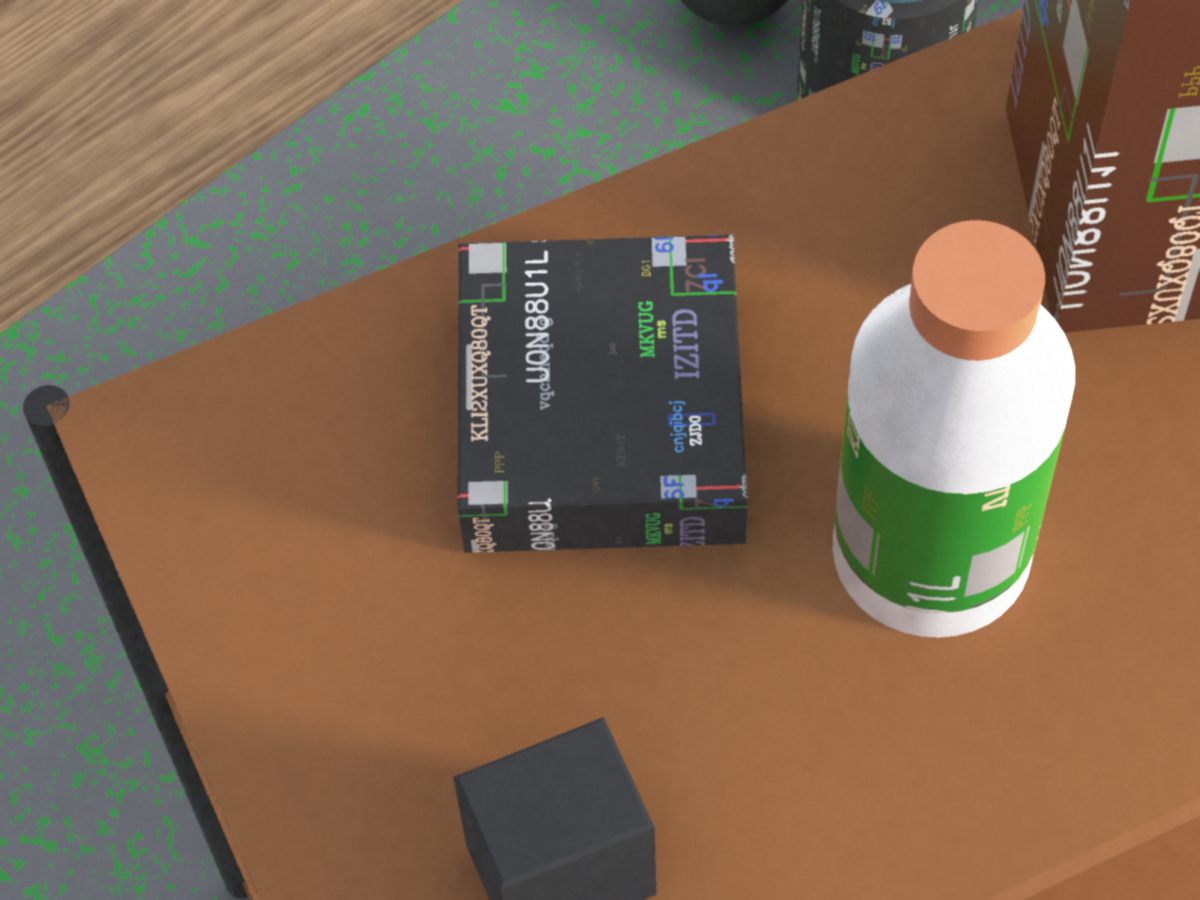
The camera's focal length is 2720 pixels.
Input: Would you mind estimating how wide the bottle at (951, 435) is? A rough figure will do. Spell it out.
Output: Fifty-two millimetres
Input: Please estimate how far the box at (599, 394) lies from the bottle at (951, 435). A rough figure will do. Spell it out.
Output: One hundred twenty-seven millimetres
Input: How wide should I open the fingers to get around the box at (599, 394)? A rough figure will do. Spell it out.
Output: Seventy-six millimetres
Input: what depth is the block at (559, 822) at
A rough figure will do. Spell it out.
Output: Six hundred fifty-two millimetres
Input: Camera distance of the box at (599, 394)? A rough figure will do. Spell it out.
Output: Seven hundred thirty-five millimetres
